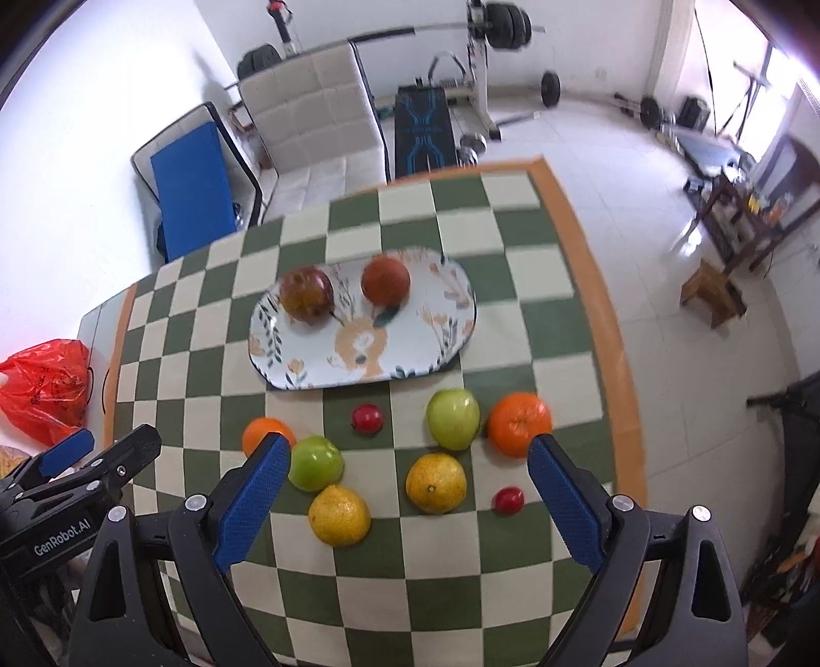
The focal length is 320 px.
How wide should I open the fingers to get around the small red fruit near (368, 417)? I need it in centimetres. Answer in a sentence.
The small red fruit near (368, 417) is approximately 3.4 cm in width.
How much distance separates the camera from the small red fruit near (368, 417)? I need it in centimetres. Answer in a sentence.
From the lens, the small red fruit near (368, 417) is about 31.6 cm away.
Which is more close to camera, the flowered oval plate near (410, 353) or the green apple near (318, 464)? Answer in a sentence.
The nearer to the camera, of the flowered oval plate near (410, 353) and the green apple near (318, 464), is the green apple.
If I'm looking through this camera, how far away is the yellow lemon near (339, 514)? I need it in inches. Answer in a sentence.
The distance between the lens and the yellow lemon near (339, 514) is 10.4 in.
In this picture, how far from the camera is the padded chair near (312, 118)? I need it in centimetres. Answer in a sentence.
The z-distance from the camera to the padded chair near (312, 118) is 79.9 cm.
